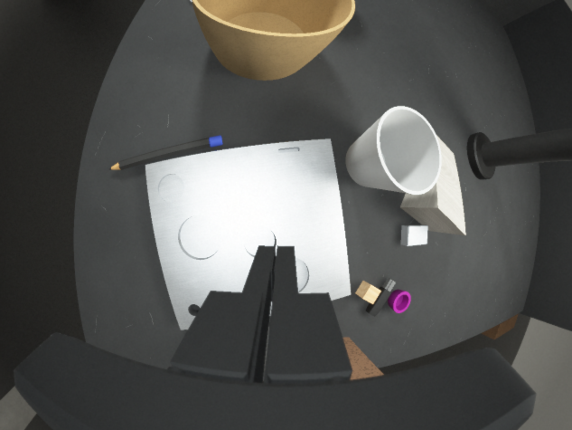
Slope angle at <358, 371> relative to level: 90 deg
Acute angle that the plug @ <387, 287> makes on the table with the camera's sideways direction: 55 deg
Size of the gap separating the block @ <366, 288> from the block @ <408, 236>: 6.7cm
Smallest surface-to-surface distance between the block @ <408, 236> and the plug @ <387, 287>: 4.7cm
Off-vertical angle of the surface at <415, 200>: 0 deg
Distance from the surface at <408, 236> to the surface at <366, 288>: 8.7cm
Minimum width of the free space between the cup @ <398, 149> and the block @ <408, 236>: 6.3cm
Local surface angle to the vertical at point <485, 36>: 90 deg
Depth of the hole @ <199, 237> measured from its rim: 0.9cm
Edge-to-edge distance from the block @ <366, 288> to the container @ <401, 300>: 3.3cm
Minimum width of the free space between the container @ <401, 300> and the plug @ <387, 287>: 0.8cm
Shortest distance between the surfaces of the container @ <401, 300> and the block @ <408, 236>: 6.3cm
